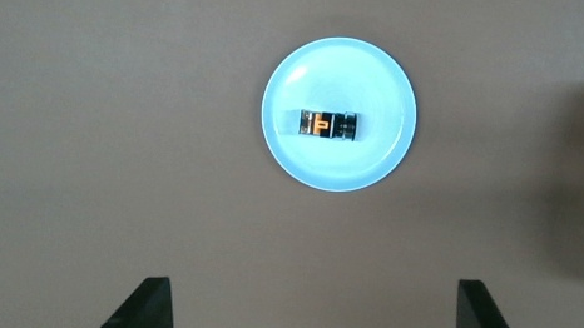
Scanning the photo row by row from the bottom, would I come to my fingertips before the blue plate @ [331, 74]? yes
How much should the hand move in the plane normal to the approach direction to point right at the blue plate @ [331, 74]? 7 mm to the left, 83 mm up
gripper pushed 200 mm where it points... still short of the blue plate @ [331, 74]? yes
